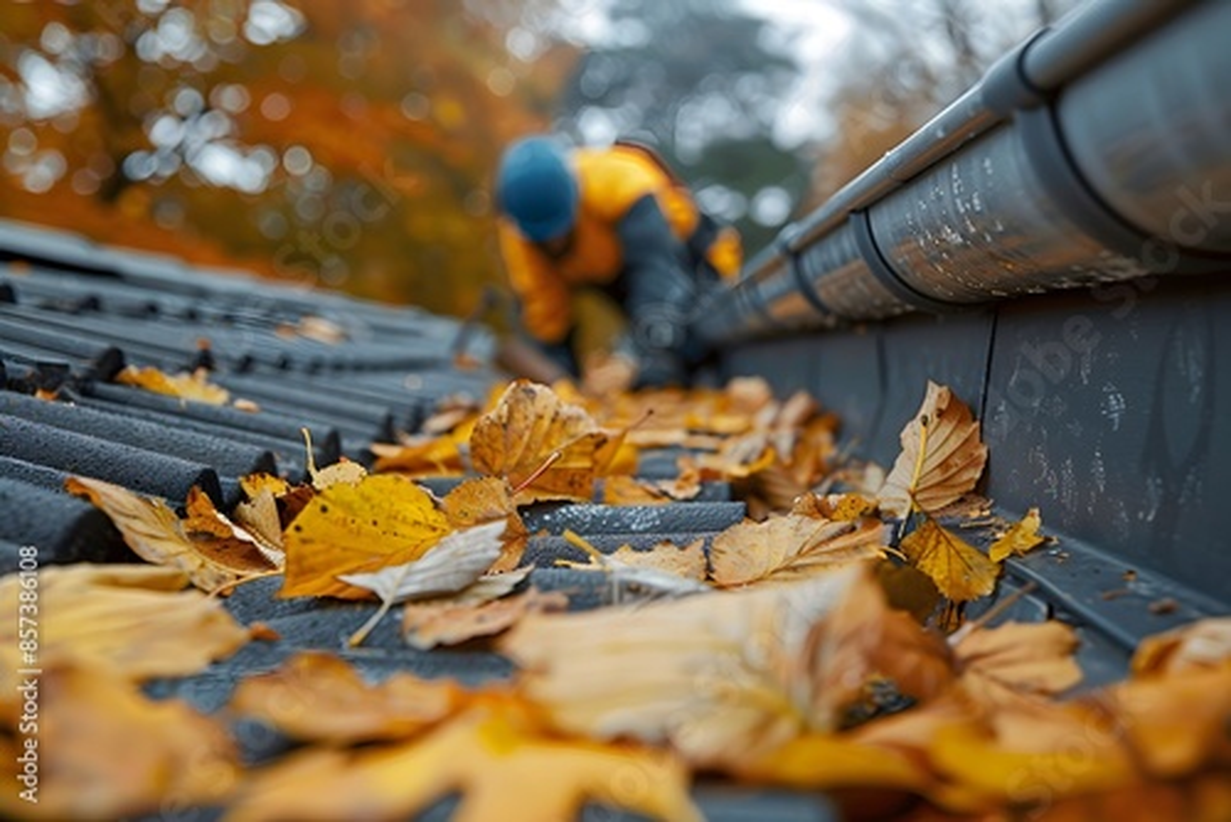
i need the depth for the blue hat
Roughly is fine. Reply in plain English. Measured from the camera, the blue hat is 383 centimeters away.
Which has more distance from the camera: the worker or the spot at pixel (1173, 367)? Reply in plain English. Of the spot at pixel (1173, 367) and the worker, the camera is farther from the worker.
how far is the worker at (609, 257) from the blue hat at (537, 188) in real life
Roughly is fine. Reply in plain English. In the real scene, the blue hat at (537, 188) and the worker at (609, 257) are separated by 34 centimeters, point to point.
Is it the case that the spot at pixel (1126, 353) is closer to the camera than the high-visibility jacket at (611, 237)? Yep
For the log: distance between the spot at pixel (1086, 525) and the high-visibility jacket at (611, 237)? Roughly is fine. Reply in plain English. As the crow flies, the spot at pixel (1086, 525) to the high-visibility jacket at (611, 237) is 262 centimeters.
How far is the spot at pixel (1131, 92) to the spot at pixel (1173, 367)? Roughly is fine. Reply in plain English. The actual distance between the spot at pixel (1131, 92) and the spot at pixel (1173, 367) is close to 25 centimeters.
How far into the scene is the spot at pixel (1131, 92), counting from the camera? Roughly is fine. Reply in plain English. The camera is separated from the spot at pixel (1131, 92) by 131 centimeters.
